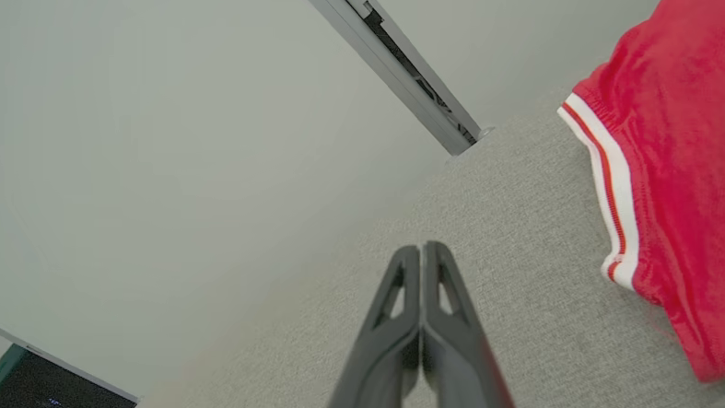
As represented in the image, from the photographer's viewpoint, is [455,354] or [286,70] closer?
[455,354]

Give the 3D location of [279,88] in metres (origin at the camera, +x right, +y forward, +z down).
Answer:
(-0.122, 0.684, -0.171)

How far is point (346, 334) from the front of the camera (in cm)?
35.2

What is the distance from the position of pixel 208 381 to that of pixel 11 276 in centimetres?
64.7

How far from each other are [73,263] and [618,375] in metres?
0.981

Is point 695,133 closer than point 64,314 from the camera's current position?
Yes

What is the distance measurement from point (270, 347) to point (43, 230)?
647mm

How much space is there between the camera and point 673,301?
0.506ft

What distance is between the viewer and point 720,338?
138 millimetres

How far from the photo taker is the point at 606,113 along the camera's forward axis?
0.739ft

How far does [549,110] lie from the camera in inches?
14.21

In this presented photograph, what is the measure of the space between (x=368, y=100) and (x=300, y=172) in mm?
177

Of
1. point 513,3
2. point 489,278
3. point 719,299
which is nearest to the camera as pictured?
point 719,299

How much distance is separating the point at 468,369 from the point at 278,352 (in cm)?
38.9

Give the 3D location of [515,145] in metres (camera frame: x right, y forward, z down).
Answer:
(0.125, 0.360, -0.047)

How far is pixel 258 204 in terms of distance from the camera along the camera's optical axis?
82.0 centimetres

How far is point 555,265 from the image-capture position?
0.237m

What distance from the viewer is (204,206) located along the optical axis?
830mm

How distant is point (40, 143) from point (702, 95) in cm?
87.9

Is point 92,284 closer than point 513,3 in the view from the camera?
No

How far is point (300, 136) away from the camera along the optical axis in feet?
2.441

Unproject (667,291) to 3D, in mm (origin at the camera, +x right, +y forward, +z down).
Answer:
(112, 157, 33)

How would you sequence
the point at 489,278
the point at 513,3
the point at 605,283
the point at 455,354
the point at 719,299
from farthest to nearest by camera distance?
the point at 513,3
the point at 489,278
the point at 605,283
the point at 719,299
the point at 455,354
